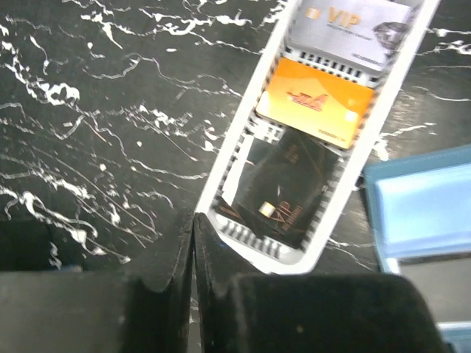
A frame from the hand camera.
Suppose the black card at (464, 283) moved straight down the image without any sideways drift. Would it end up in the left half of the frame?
no
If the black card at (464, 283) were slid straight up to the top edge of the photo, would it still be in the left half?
no
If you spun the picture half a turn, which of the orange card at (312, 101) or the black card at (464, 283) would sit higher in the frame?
the black card
